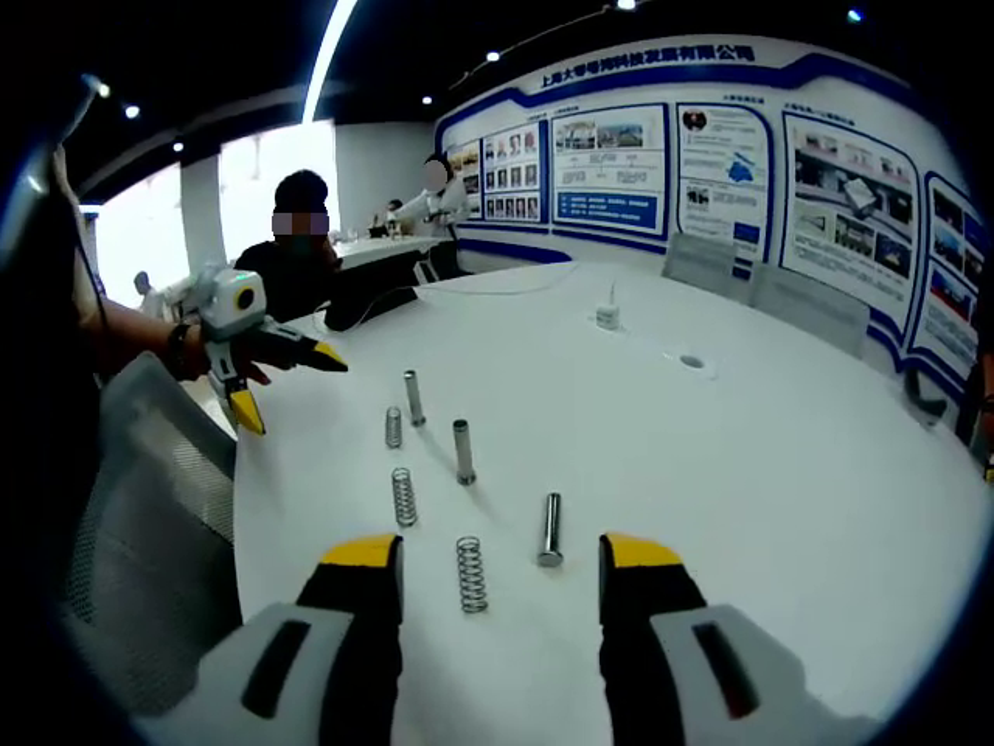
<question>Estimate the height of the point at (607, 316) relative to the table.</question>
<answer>Its height is 27 mm.</answer>
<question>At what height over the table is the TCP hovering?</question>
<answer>The tips are 86 mm up.</answer>
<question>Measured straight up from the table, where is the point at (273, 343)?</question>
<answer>It's 101 mm up.</answer>
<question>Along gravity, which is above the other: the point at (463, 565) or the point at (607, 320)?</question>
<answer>It's the point at (607, 320).</answer>
